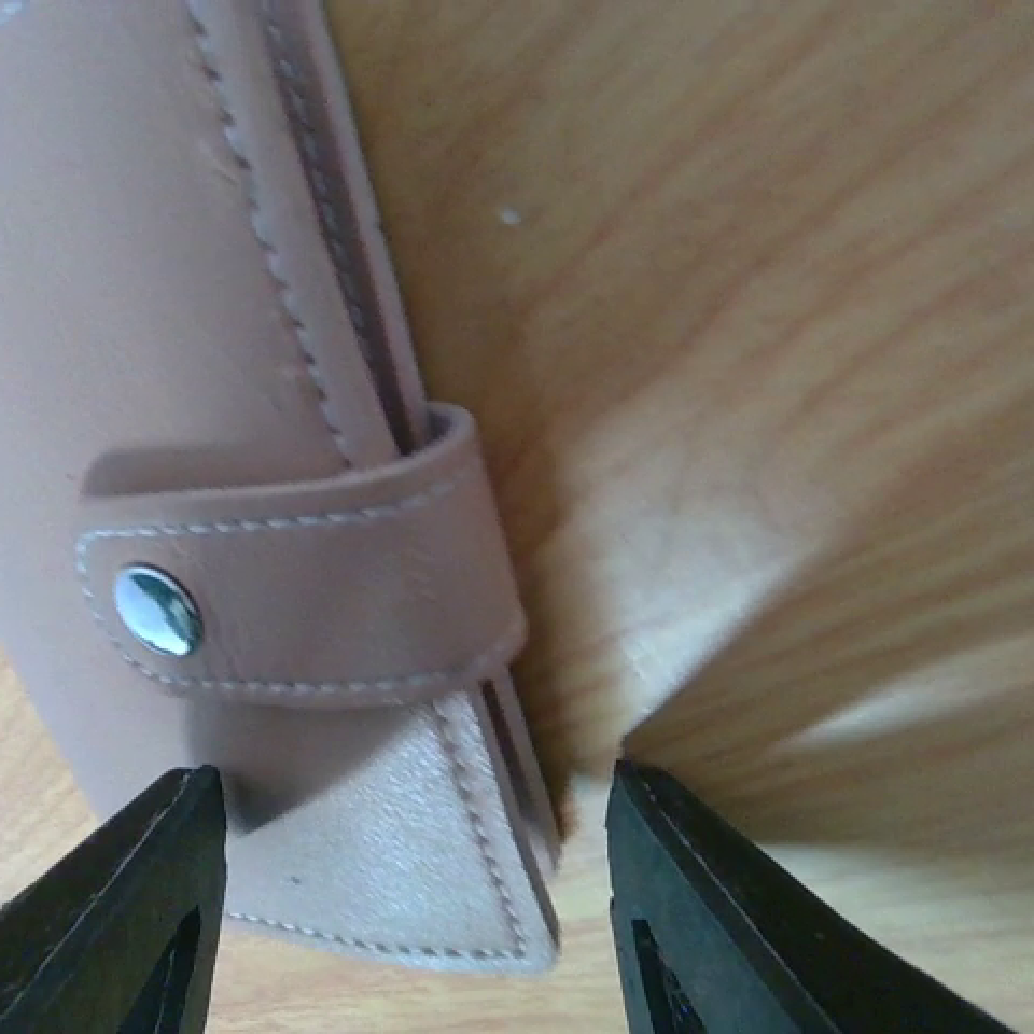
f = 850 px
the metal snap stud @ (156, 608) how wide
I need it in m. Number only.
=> 0.010
